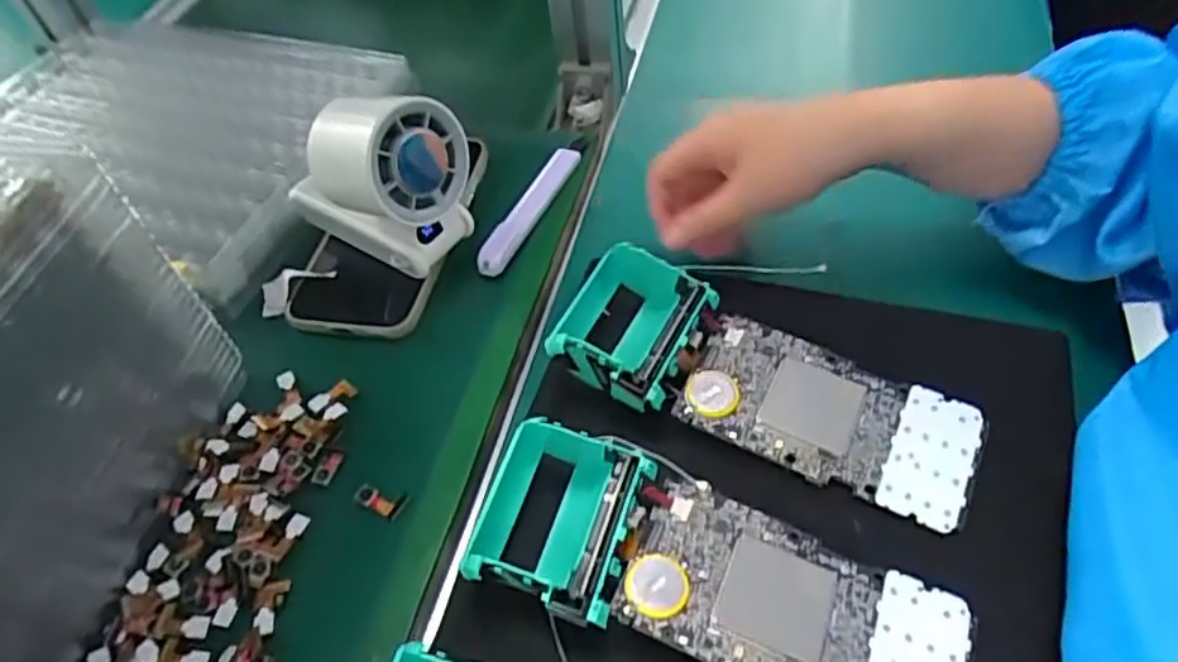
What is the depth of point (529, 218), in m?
0.445
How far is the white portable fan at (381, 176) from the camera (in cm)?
40.5
